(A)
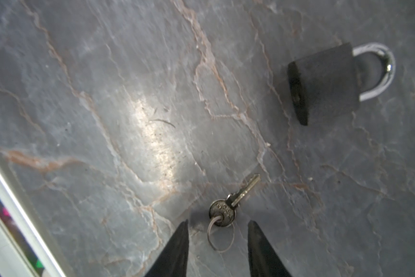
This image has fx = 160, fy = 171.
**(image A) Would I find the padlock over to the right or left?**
Right

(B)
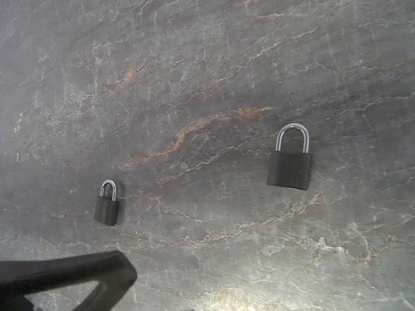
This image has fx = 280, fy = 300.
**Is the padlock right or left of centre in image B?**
Right

